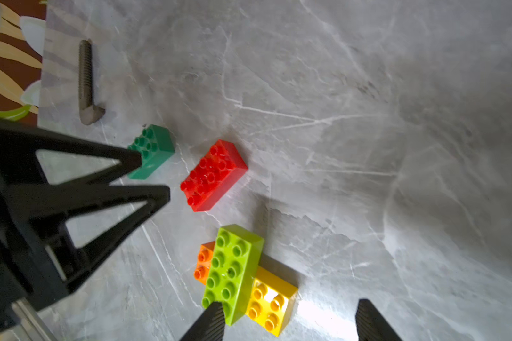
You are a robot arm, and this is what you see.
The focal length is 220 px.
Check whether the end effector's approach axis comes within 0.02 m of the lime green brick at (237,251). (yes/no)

no

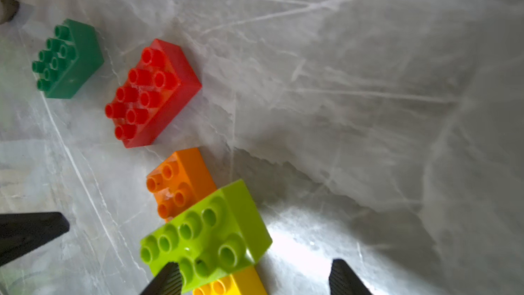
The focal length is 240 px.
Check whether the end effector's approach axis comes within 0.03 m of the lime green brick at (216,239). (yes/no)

yes

